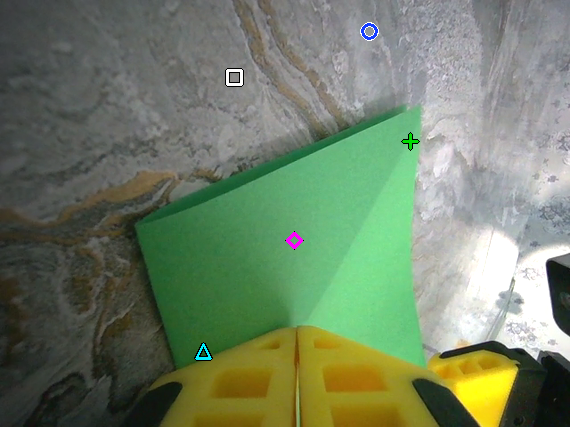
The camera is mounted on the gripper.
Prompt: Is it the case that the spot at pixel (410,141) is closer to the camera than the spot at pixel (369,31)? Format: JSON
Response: {"estimate": false}

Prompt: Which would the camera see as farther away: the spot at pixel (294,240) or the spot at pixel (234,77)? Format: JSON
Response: {"estimate": "spot at pixel (294,240)"}

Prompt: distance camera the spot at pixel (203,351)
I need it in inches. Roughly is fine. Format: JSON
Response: {"estimate_in": 3}

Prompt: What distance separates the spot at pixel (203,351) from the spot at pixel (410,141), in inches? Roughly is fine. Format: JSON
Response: {"estimate_in": 4}

